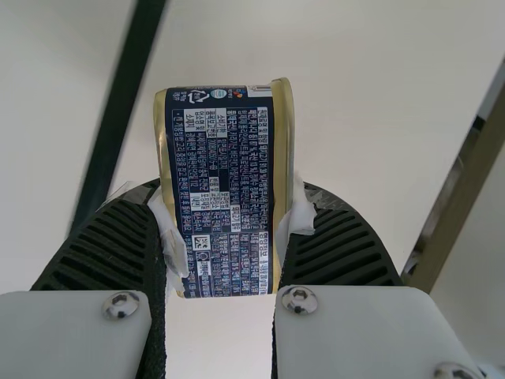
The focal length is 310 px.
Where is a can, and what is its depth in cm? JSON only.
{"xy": [225, 137], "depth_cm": 9.9}
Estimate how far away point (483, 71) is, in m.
0.30
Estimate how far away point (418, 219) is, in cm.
32.3
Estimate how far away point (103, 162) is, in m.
0.21
